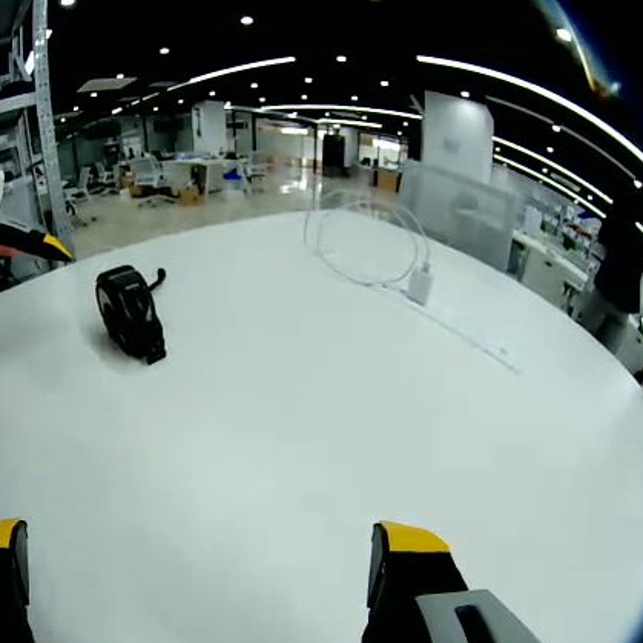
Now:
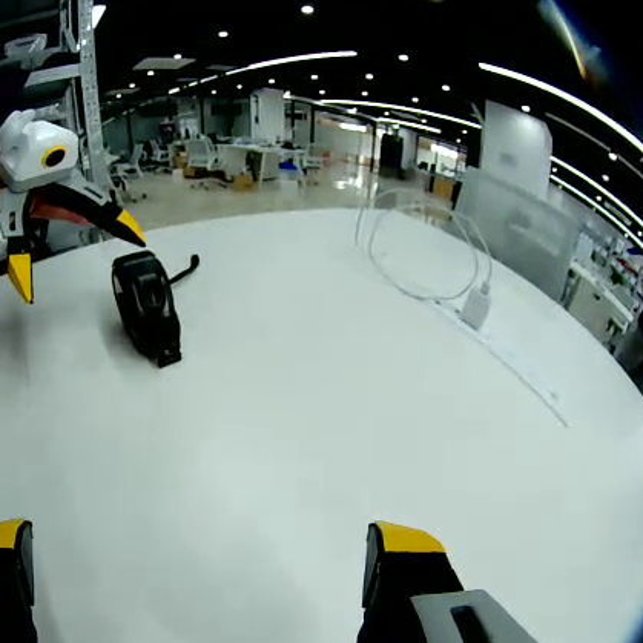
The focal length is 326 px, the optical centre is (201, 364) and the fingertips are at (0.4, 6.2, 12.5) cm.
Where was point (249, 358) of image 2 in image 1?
[223, 350]
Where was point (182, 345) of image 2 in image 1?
[165, 343]
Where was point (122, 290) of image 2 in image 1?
[109, 300]
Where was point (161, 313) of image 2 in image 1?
[145, 318]
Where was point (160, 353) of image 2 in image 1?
[148, 352]
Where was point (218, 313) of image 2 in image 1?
[190, 319]
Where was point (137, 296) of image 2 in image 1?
[124, 304]
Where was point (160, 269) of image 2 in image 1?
[141, 279]
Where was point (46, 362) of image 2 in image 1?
[44, 371]
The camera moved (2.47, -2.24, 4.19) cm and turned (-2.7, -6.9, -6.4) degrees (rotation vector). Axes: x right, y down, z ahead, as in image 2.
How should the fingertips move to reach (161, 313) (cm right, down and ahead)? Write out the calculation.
In image 1: (145, 318)
Lens distortion: small
With the camera's turn undone = (145, 318) rotated by (2.7, 6.9, 6.4) degrees = (191, 299)
Shift in x = 191 - 161 = 30 px
Pixels from centre = 191 - 201 = -10 px
Depth = (focal length × move right - pixels from centre × move ahead) / shift = (326 × 2.47 - (-10) × 4.19) / 30 = (805.22 - (-41.9)) / 30 = 847.12 / 30 = 28.2 cm
Right of the camera = (x - centre x) × depth / focal length = (161 - 201) × 28.2 / 326 = -3.5 cm
Down from the camera = (y - centre y) × depth / focal length = (313 - 364) × 28.2 / 326 = -4.4 cm
Offset = (right, down, depth) - fingertips = (-3.5, -4.4, 28.2) - (0.4, 6.2, 12.5) = (-3.9, -10.6, 15.7) cm
Between the fingers? no
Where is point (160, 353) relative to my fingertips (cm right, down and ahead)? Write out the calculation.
In image 1: (148, 352)
Lens distortion: small
With the camera's turn undone = (148, 352) rotated by (2.7, 6.9, 6.4) degrees = (190, 333)
Shift in x = 190 - 160 = 30 px
Pixels from centre = 190 - 201 = -11 px
Depth = (focal length × move right - pixels from centre × move ahead) / shift = (326 × 2.47 - (-11) × 4.19) / 30 = (805.22 - (-46.09)) / 30 = 851.31 / 30 = 28.4 cm
Right of the camera = (x - centre x) × depth / focal length = (160 - 201) × 28.4 / 326 = -3.6 cm
Down from the camera = (y - centre y) × depth / focal length = (353 - 364) × 28.4 / 326 = -1.0 cm
Offset = (right, down, depth) - fingertips = (-3.6, -1.0, 28.4) - (0.4, 6.2, 12.5) = (-4.0, -7.2, 15.9) cm
Between the fingers? no
